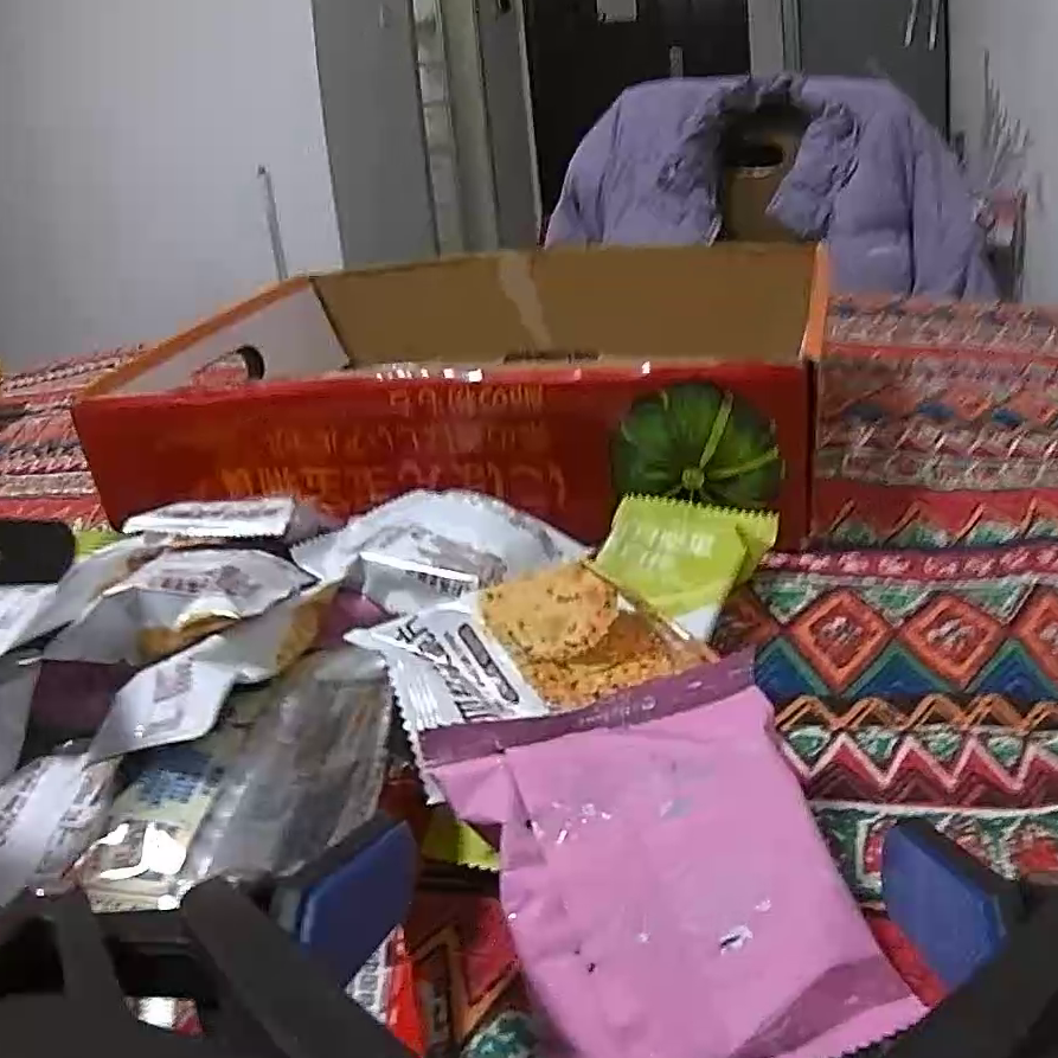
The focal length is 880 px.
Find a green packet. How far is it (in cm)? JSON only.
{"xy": [675, 550], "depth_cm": 27.1}
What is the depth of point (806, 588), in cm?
28.5
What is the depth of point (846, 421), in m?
0.404
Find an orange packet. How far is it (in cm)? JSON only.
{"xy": [569, 633], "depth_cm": 20.9}
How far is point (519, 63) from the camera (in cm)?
393.1
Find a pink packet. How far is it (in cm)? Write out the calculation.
Pixel: (675, 870)
Opposite edges: (515, 951), (810, 810)
Apparent size = √((810 - 515)² + (951 - 810)²) = 327 px
Real size ≈ 6.2 cm
Depth = focal length · real size / apparent size = 880 · 6.2 / 327 = 16.7 cm
